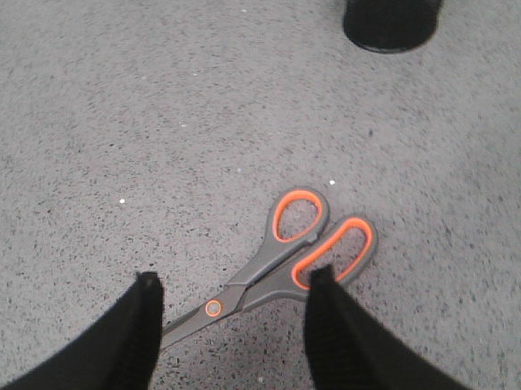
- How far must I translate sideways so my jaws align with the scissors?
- Right by 0.9 in
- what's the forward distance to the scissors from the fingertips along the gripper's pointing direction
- Approximately 6.0 in
